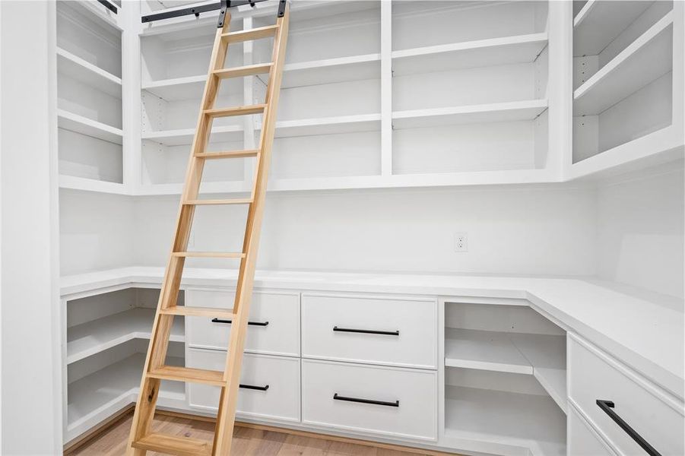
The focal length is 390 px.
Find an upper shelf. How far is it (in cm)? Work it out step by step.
Location: (470, 54)
Edge pixels: (392, 63), (546, 45)
Span in pixels = sqrt((546 - 392)^2 + (63 - 45)^2) = 155 px
Real span ≈ 86.0 cm
Distance = focal length * real span / span in pixels = 390 * 86.0 / 155 = 216.4 cm
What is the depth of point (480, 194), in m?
2.388
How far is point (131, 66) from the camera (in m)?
2.550
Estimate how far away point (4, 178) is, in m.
1.095
